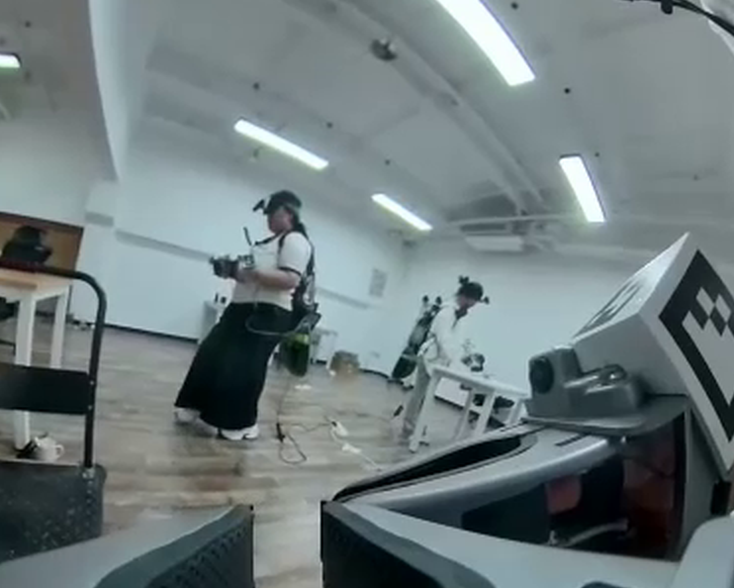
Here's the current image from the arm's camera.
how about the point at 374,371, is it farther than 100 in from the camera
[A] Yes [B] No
A

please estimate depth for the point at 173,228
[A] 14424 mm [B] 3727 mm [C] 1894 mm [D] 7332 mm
B

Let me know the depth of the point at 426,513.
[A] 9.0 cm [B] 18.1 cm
A

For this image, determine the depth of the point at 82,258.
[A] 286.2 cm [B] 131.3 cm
A

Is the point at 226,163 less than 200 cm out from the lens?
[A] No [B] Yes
A

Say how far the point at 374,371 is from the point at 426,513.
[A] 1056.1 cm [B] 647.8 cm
B

